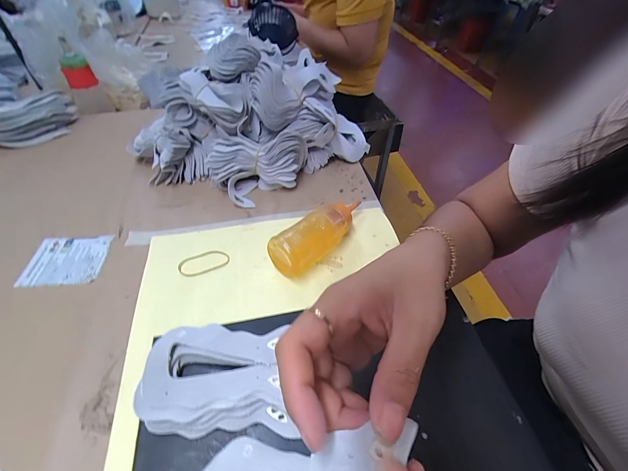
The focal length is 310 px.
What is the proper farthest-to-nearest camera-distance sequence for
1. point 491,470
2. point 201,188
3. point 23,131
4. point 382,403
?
point 23,131
point 201,188
point 491,470
point 382,403

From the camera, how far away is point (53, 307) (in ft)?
1.103

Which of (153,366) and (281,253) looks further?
(281,253)

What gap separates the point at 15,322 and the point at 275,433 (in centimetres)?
29.8

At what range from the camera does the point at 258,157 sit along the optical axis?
443 millimetres

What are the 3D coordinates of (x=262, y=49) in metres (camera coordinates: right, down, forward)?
(-0.080, -0.291, 0.488)

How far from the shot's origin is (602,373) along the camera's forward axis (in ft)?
0.693

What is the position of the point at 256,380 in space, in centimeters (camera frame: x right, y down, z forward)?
(-4.7, 11.8, 25.3)

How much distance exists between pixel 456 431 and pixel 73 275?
42.9 cm

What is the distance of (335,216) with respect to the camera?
38.9cm

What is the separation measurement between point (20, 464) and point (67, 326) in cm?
11.8

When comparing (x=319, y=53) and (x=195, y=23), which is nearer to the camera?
(x=319, y=53)

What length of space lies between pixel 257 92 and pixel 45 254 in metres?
0.338

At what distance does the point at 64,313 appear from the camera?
33.2cm

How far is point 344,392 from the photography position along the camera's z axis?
0.171 meters

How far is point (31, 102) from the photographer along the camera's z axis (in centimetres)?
54.4

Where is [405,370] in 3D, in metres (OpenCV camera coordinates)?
(0.044, 0.064, 0.148)

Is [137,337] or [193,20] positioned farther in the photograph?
[193,20]

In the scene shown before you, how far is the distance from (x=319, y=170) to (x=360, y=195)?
0.270 feet

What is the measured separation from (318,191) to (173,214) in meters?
0.212

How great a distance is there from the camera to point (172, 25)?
1136mm

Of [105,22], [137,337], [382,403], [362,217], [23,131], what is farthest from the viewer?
[105,22]

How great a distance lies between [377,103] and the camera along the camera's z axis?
114.0 centimetres
